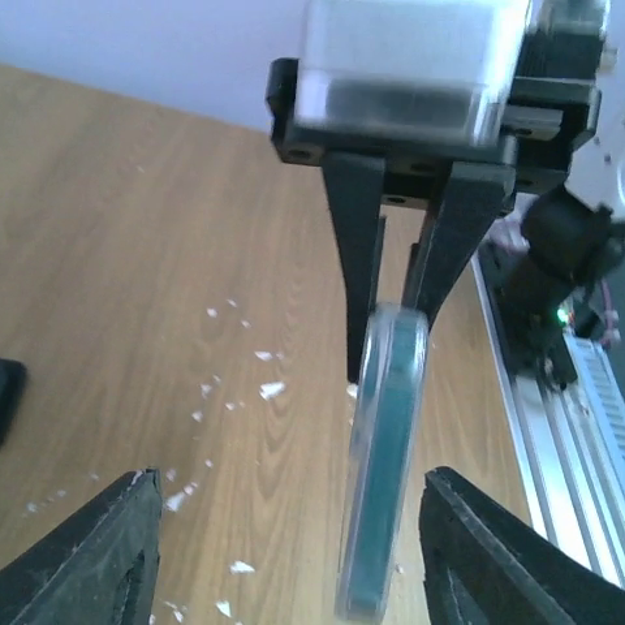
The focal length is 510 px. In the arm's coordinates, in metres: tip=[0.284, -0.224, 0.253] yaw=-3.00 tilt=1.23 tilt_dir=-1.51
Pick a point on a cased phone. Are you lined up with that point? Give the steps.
Cased phone: pixel (384, 456)
Spot straight below the gripper: below the picture
Error right in the picture ~ 0.021 m
Error up in the picture ~ 0.012 m
Picture right, in the arm's axes = (cos(yaw), sin(yaw)) = (cos(-3.00), sin(-3.00)) = (-0.990, -0.141)
Picture up, in the arm's axes = (-sin(yaw), cos(yaw)) = (0.141, -0.990)
Move = error right * picture right + error up * picture up = 0.021 * (-0.990, -0.141) + 0.012 * (0.141, -0.990) = (-0.019, -0.015) m
New position = tip + move = (0.284, -0.224) + (-0.019, -0.015) = (0.265, -0.239) m
Length of the move = sqrt((-0.019)**2 + (-0.015)**2) = 0.024 m
Lined up (within 0.02 m)? 0.024 >= 0.02, so no
